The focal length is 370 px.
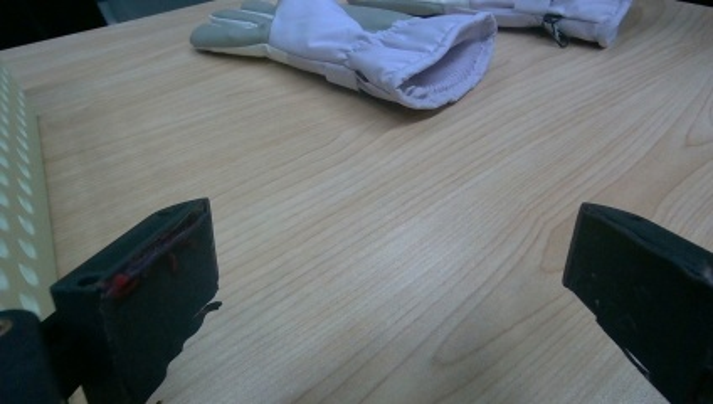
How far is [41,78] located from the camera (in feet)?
0.99

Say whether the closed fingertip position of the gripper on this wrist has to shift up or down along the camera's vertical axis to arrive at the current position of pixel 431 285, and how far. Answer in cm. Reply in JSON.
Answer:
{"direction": "down", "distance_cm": 2.5}

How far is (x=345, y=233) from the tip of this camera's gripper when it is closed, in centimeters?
5.3

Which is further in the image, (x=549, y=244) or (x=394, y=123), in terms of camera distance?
(x=394, y=123)

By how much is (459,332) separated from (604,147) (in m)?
0.14

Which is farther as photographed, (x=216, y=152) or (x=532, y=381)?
(x=216, y=152)

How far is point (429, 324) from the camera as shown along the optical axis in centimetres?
13.0

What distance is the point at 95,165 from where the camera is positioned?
0.687 feet

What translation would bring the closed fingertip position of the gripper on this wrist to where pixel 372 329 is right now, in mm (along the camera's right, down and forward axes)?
(-4, 38, 16)

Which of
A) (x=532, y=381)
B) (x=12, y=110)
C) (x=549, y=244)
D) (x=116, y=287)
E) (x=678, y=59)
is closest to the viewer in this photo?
(x=116, y=287)

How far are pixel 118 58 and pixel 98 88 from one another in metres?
0.06

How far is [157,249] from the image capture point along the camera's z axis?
67 millimetres

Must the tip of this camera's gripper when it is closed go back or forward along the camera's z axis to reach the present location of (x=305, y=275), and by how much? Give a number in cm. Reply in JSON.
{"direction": "forward", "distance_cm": 3.5}

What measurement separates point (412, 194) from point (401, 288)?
0.05m

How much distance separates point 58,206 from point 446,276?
0.20 metres

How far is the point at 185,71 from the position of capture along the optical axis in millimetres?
297

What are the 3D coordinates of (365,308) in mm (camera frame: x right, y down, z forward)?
(3, 40, 136)

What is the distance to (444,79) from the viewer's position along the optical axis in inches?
9.22

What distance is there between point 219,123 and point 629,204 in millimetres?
232

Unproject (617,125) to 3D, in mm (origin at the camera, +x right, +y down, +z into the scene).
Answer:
(153, -45, 212)

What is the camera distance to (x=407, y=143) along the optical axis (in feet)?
0.69

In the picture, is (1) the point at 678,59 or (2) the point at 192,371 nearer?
(2) the point at 192,371

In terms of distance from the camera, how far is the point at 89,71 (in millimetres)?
309

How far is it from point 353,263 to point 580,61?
24.8 centimetres

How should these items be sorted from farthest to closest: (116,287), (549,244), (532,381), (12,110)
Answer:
(12,110) → (549,244) → (532,381) → (116,287)

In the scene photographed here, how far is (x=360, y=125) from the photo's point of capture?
22.6 cm

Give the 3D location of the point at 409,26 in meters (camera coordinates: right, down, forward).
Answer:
(0.036, -0.121, 0.249)
